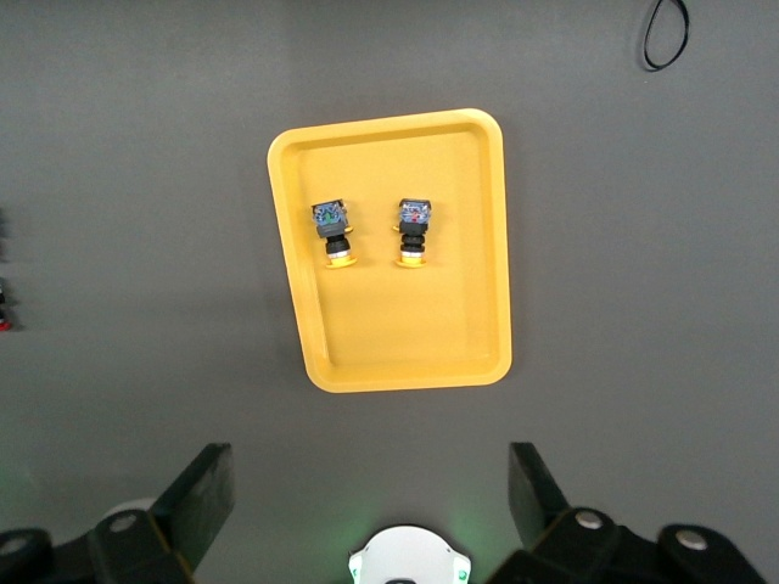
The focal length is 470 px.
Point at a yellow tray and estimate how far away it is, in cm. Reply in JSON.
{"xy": [382, 325], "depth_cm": 61.9}
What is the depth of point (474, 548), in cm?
72.0
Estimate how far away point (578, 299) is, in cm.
58.3
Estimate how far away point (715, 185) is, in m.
0.526
